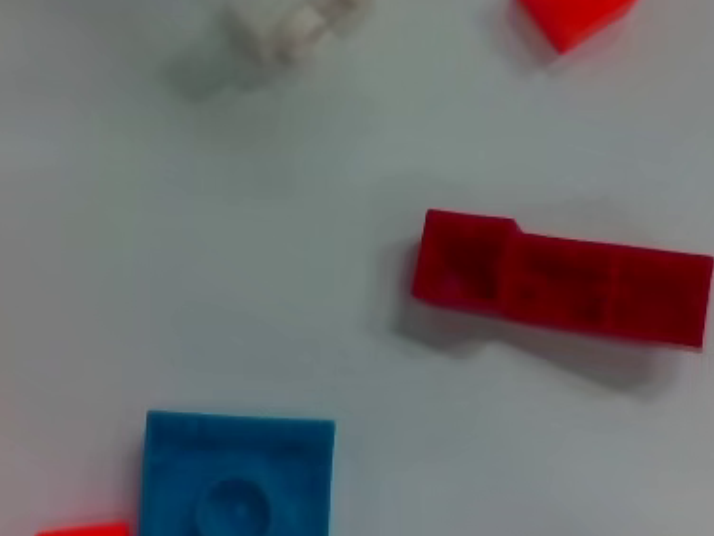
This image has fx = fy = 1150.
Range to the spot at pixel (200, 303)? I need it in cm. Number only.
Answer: 20.9
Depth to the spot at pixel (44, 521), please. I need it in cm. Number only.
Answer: 20.3
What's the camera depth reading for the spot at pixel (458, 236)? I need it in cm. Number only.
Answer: 20.0
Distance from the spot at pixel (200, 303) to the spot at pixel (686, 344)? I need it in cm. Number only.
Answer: 8.4
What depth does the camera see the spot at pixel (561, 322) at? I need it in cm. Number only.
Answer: 20.0
